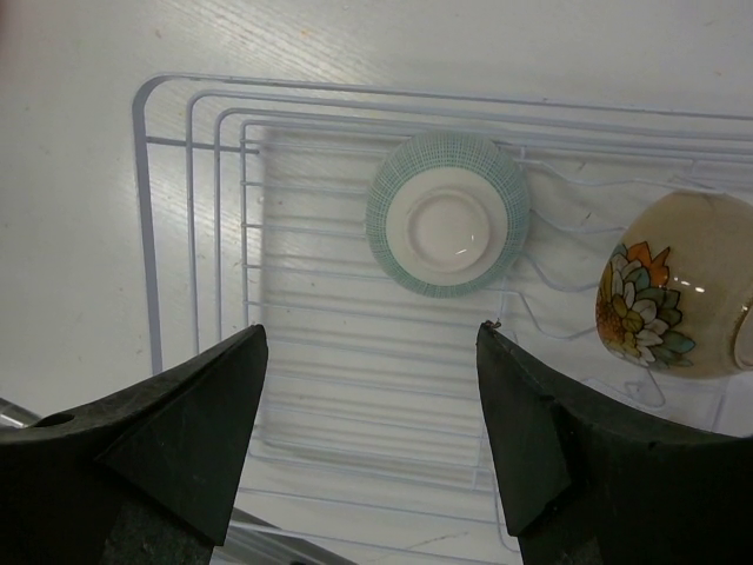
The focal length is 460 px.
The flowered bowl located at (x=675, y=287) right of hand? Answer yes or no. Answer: yes
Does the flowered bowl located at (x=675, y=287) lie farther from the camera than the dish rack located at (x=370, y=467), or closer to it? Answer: closer
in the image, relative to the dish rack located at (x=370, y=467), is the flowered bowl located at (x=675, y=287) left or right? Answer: right
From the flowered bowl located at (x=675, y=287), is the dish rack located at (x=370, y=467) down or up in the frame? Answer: down
